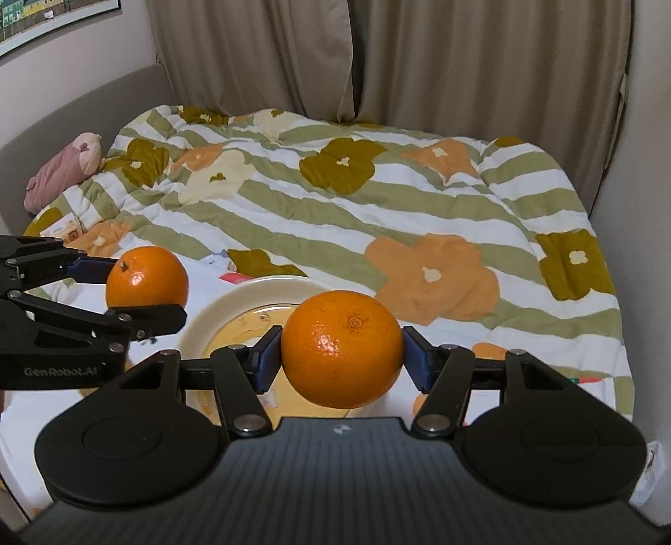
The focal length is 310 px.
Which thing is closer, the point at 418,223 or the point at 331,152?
the point at 418,223

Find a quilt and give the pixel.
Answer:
[377, 201]

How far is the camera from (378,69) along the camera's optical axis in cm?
99.3

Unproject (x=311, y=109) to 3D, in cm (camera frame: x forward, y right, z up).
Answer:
(116.5, -11.1, 60.2)

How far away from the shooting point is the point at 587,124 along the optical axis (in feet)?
2.70

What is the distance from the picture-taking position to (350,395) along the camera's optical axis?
4.37 inches

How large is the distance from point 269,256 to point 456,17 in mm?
1012

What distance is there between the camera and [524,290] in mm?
538

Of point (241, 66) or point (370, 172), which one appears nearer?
point (370, 172)

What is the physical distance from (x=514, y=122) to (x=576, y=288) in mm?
759

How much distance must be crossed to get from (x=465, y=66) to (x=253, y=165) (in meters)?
0.83

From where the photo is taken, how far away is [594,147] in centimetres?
83.0

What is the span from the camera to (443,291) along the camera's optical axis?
1.853 ft

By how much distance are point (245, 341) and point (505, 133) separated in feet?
3.87

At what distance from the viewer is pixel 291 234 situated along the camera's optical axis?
0.73 metres

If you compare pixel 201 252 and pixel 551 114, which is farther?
pixel 551 114

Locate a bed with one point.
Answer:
(25, 138)

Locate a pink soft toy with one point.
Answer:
(63, 172)

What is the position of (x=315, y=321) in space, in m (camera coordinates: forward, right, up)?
(0.119, -0.009, -0.025)

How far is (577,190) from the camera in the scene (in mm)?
983
